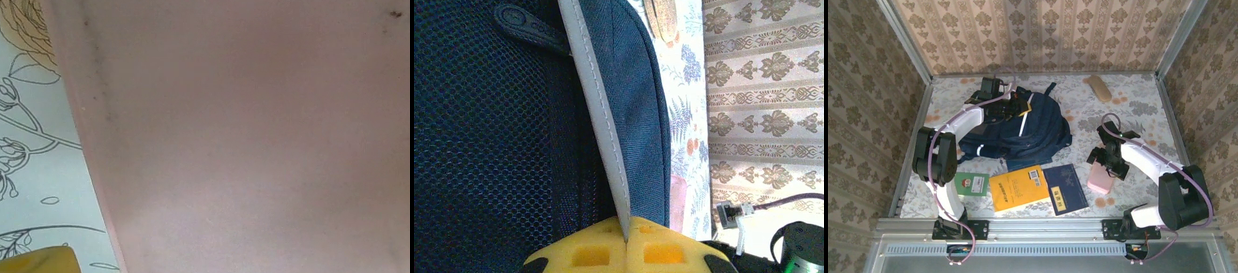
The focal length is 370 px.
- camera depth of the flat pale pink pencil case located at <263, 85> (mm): 78
